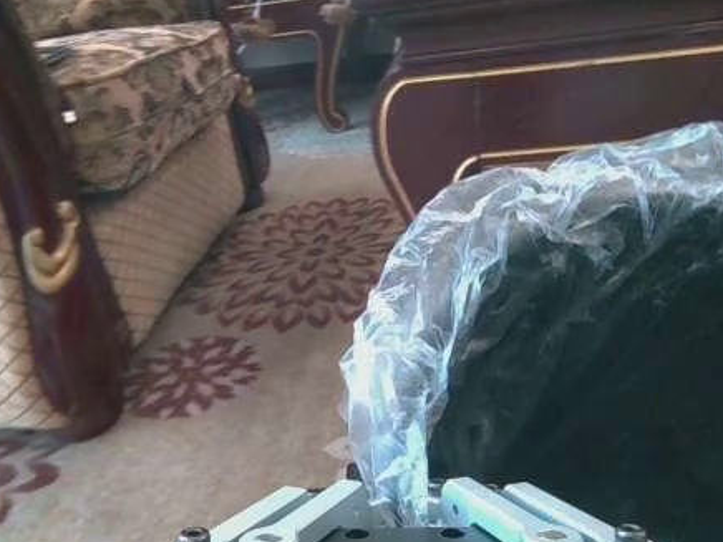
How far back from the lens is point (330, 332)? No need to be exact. That's 42 in.
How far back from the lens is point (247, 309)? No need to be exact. That's 46 in.
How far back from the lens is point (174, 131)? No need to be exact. That's 42 in.
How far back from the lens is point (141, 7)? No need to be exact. That's 51 in.
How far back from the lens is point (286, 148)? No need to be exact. That's 81 in.
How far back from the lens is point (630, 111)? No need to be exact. That's 28 in.
